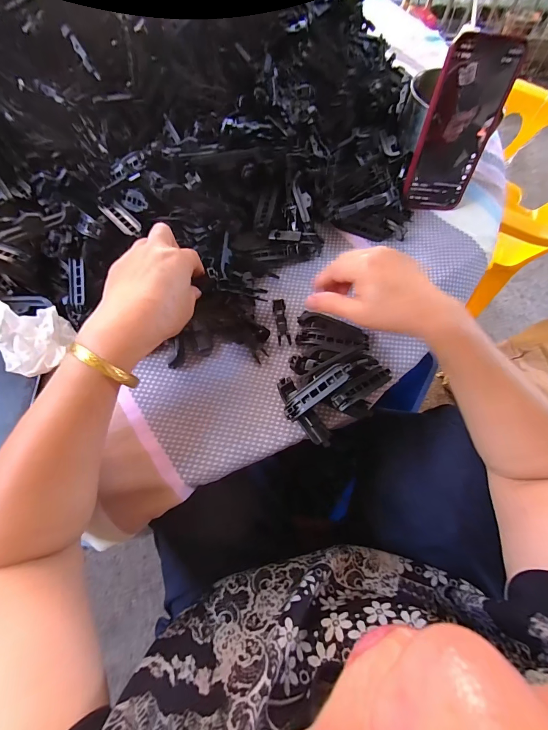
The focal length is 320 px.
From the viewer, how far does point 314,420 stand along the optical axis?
0.30m

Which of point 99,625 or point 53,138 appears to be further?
point 99,625

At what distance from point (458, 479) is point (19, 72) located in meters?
0.65

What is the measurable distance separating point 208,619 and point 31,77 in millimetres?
566

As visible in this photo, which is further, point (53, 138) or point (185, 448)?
point (53, 138)

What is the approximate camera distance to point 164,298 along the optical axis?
245 mm

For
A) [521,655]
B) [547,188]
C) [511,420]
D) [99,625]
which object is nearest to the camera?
[521,655]

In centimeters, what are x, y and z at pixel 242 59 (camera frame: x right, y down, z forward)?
(-3.8, -36.6, 38.3)

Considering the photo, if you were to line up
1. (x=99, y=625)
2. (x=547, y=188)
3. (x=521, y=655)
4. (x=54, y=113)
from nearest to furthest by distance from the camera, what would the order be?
(x=521, y=655), (x=54, y=113), (x=99, y=625), (x=547, y=188)

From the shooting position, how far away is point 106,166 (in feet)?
1.19

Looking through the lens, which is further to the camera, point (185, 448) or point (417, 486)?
point (417, 486)

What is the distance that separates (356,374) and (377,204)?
0.698ft

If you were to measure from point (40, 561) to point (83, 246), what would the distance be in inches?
10.91

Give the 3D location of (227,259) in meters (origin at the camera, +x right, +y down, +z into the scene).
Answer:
(-0.052, -0.118, 0.358)

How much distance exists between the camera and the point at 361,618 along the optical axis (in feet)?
0.87

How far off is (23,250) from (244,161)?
9.78 inches

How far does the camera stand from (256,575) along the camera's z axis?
324mm

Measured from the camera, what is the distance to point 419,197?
16.13 inches

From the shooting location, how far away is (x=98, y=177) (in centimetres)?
35.7

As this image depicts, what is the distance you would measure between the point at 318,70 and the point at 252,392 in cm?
41.2

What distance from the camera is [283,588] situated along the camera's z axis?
1.032 feet

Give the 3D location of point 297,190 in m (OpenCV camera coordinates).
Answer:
(0.027, -0.205, 0.376)

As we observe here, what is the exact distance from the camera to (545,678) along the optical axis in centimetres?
19.0
